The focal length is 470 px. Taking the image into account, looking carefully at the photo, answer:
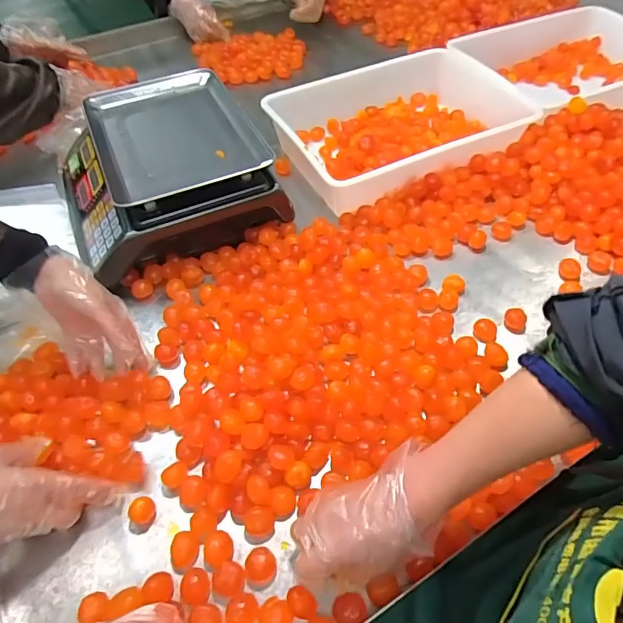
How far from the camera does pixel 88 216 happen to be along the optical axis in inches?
28.55

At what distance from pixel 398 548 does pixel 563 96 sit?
1.011m

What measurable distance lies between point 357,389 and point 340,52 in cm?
96.0

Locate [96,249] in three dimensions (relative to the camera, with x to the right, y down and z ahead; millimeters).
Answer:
(-314, -90, 688)

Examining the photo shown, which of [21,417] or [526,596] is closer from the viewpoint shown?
[526,596]

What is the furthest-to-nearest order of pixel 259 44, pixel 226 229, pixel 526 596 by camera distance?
pixel 259 44, pixel 226 229, pixel 526 596

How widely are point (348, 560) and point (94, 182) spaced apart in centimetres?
66.9

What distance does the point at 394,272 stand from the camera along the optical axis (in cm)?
70.8

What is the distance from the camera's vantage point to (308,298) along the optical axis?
2.246ft

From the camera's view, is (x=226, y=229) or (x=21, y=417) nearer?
(x=21, y=417)

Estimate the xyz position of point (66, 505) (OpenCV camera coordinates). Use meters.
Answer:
(-0.247, 0.196, 0.474)

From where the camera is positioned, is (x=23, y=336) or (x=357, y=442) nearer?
(x=357, y=442)

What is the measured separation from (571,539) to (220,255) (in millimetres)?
558

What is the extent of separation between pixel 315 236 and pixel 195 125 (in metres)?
0.267

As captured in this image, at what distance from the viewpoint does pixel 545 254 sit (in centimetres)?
73.6

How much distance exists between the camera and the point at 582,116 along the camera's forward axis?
2.635ft

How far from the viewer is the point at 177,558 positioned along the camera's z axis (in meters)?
0.472

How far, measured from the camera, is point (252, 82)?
1.087 m

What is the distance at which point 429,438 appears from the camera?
542 millimetres

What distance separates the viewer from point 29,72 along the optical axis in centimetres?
80.5

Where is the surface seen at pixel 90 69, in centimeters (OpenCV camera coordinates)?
(-50.0, -54.7, 106.3)

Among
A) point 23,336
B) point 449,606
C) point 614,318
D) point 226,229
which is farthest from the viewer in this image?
point 226,229

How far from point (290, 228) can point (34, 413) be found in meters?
0.440
